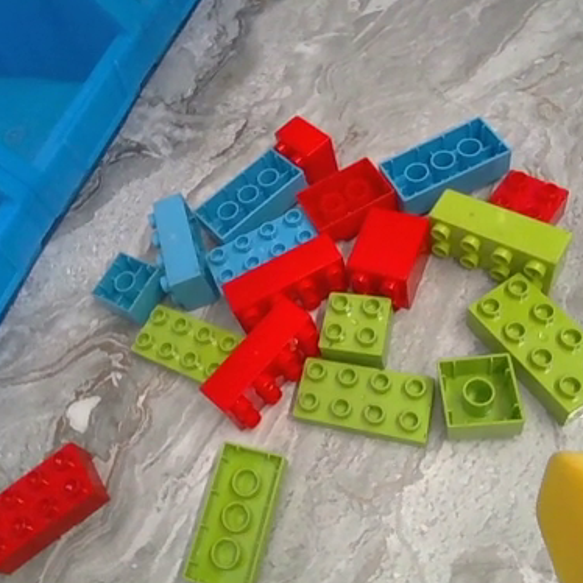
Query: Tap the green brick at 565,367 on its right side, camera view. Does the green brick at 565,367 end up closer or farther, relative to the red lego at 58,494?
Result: Closer
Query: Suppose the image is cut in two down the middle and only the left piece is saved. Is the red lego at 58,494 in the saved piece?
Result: Yes
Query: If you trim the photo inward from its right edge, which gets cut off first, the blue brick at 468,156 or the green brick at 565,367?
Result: The green brick
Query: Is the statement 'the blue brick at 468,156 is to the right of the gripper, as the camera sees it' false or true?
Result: True
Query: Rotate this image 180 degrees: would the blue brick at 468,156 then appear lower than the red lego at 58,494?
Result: Yes
